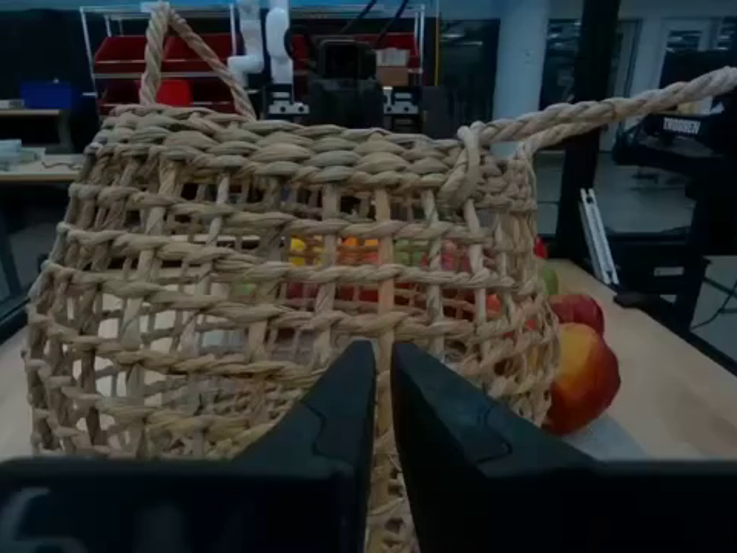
depth at the spot at pixel [115, 59] (cm) = 333
range the spot at pixel [565, 31] to the spot at pixel [418, 455] (cm) = 478
the spot at pixel [415, 386] → the spot at pixel [353, 80] length (cm) = 54
direct distance the spot at pixel [115, 59]–the spot at pixel [684, 175] (cm) = 361
the spot at pixel [353, 80] distance from viewpoint (cm) = 57
